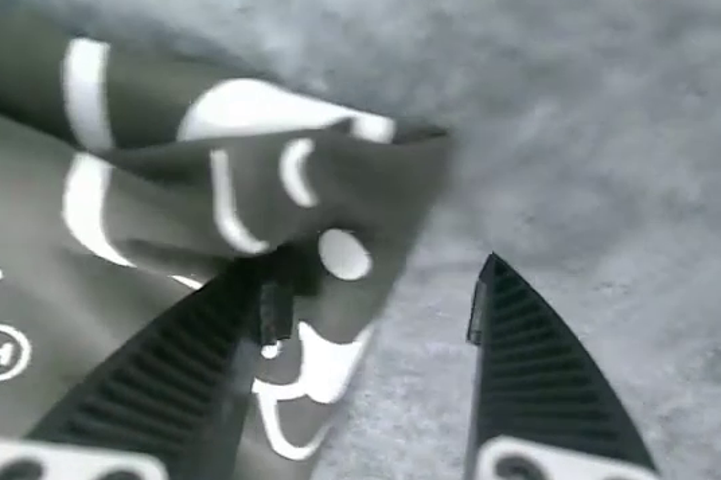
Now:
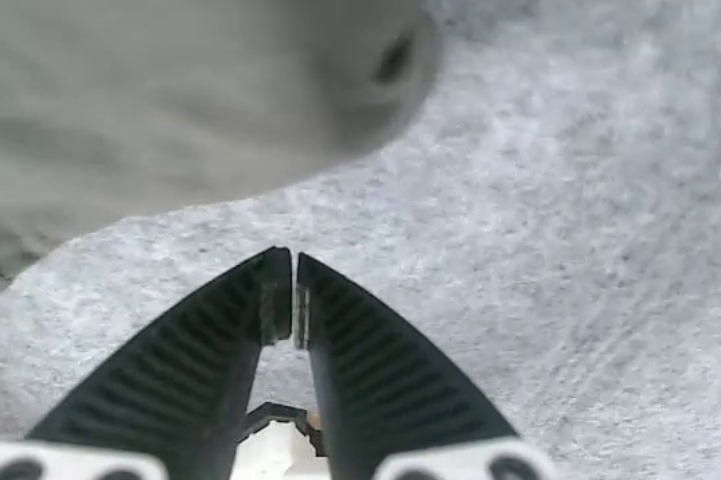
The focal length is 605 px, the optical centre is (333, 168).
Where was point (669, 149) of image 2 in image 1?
out of view
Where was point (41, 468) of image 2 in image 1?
on the gripper
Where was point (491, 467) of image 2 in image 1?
on the gripper
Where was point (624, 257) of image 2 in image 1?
out of view
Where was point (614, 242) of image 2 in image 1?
out of view
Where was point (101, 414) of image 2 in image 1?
on the gripper
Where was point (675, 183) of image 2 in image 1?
out of view
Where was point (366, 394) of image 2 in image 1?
on the gripper
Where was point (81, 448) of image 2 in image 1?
on the gripper
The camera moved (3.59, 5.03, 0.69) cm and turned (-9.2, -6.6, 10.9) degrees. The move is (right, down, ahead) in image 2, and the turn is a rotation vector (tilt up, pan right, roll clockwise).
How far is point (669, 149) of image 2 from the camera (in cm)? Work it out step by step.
In image 1: out of view, so can't triangulate
Depth by eye ≈ 16.1 cm
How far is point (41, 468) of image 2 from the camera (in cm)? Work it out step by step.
In image 1: it moves with the camera, so can't triangulate
Depth by eye ≈ 7.1 cm
